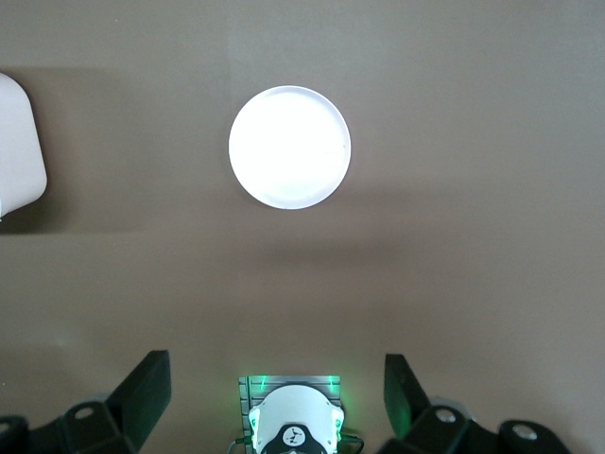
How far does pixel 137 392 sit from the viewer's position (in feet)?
0.394

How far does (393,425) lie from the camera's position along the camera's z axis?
0.132m

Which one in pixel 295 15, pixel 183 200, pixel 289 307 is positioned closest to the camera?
pixel 295 15

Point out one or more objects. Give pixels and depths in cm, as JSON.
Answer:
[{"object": "empty pale pink plate", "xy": [288, 147], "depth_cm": 57.1}, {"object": "white box", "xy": [18, 143], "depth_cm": 51.0}]

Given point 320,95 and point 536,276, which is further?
point 536,276

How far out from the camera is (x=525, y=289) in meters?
0.643

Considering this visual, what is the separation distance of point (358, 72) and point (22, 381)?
852 millimetres

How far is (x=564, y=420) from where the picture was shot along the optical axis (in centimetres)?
72.9

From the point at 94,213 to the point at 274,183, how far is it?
1.018 ft

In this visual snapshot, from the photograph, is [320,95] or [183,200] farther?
[183,200]

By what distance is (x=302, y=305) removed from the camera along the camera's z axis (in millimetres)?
658

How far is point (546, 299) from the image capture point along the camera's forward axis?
0.648 meters

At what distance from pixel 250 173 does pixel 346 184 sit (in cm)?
15.5

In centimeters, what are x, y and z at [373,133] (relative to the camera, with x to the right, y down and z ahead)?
(10.7, -14.7, 56.6)

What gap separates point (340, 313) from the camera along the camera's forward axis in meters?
0.662

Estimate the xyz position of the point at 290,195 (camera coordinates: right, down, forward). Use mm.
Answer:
(-23, -54, 593)

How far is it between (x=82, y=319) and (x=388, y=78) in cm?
67.7

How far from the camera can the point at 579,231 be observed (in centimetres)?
60.9
